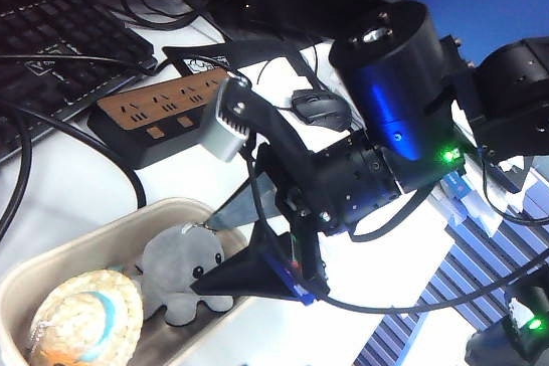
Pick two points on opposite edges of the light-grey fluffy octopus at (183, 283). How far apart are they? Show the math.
True size ≈ 7.1 cm
Endpoints: (169, 227), (193, 319)
Size in the image = √((193 - 169)² + (319 - 227)²) = 95 px
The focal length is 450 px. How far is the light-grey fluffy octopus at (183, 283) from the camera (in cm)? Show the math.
Depth = focal length · true size / size in the image = 450 · 7.1 / 95 = 33.6 cm
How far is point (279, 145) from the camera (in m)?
0.291
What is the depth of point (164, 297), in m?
0.337
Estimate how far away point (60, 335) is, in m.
0.265
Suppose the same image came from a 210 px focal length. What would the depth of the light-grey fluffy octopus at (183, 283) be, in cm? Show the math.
Depth = focal length · true size / size in the image = 210 · 7.1 / 95 = 15.7 cm
